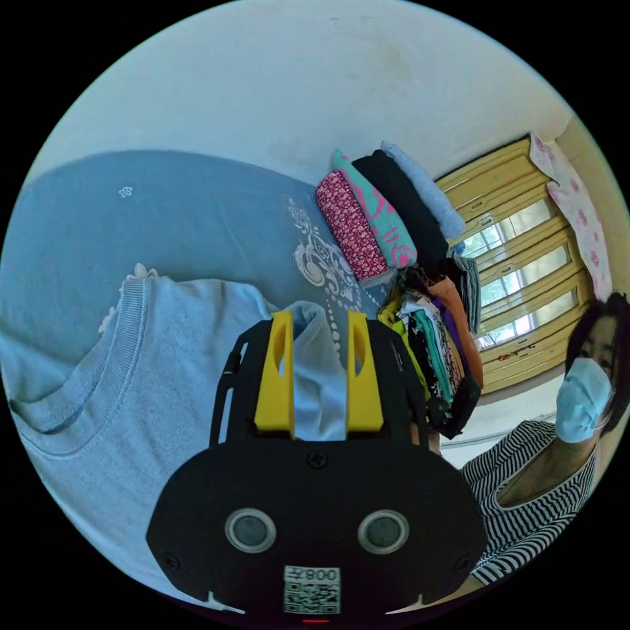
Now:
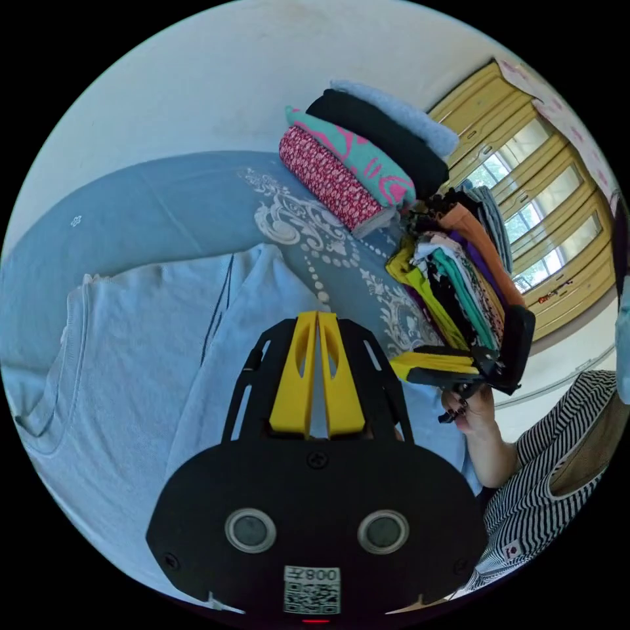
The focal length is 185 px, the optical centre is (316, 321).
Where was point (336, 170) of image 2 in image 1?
[361, 227]
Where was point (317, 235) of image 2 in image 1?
[335, 280]
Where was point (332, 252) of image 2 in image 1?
[344, 297]
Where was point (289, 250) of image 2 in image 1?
[316, 291]
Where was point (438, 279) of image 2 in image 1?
[416, 332]
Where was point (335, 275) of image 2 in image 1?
[344, 318]
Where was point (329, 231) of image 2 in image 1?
[343, 277]
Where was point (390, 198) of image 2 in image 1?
[396, 262]
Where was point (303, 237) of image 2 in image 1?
[326, 281]
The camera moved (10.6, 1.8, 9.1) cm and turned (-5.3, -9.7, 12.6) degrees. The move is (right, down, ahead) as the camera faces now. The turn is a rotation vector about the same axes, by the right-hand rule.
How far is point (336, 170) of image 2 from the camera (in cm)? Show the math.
Same point in image 1: (361, 227)
Lens distortion: too large to triangulate
Estimated depth ≈ 41.1 cm
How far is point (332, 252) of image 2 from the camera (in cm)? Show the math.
Same point in image 1: (344, 297)
Lens distortion: small
Without the rotation = (344, 297) rotated by (5.3, 9.7, -12.6) degrees = (369, 269)
Shift in x = 369 - 332 = 37 px
Pixels from centre = 369 - 316 = 53 px
Depth = (focal length · move right - pixels from centre · move ahead) / shift = (185 · 10.6 - 53 · 9.1) / 37 = (1961 - 482.3) / 37 = 1478.7 / 37 = 40.0 cm
